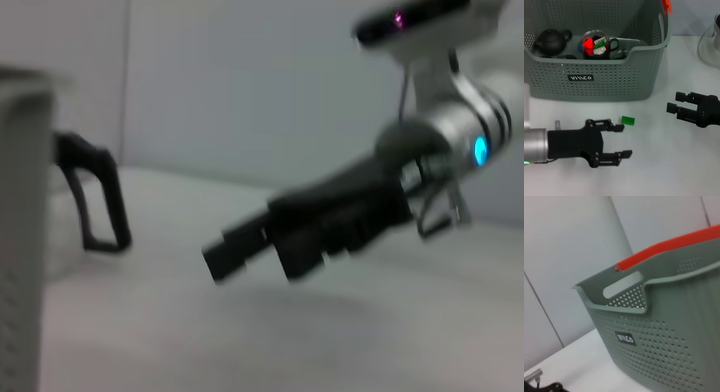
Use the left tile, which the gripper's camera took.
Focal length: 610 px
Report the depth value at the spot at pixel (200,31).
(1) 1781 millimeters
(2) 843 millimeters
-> 2
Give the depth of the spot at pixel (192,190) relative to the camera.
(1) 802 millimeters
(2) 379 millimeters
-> 1
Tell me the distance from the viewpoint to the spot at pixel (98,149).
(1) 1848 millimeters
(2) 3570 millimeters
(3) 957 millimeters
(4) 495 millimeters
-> 4
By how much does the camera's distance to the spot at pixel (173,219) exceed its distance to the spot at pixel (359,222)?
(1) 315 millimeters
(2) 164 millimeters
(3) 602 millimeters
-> 1
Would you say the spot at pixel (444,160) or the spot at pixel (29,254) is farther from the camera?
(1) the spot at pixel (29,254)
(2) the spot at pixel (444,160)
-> 2
